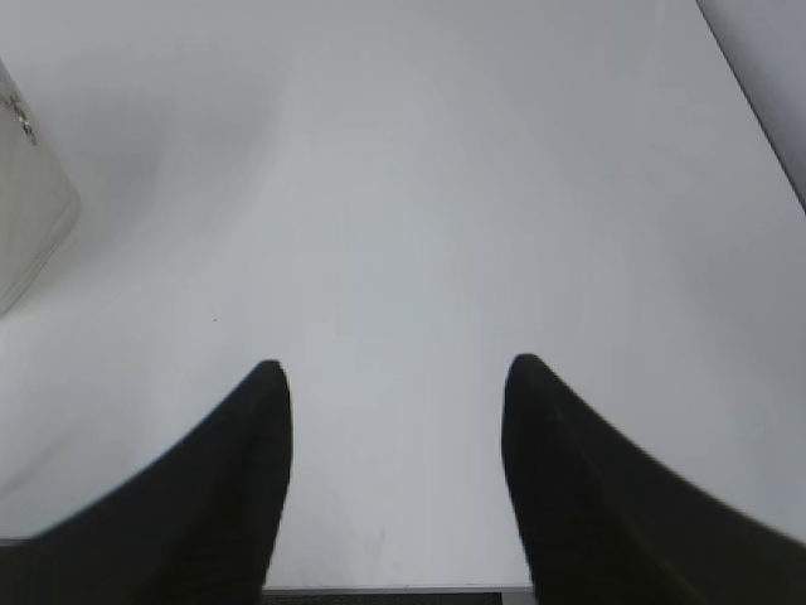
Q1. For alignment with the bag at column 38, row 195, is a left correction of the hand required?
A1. Yes

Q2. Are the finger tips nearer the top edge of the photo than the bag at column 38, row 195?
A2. No

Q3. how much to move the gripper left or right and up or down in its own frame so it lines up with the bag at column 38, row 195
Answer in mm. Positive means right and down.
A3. [-221, 41]

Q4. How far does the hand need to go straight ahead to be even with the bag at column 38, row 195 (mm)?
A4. 283

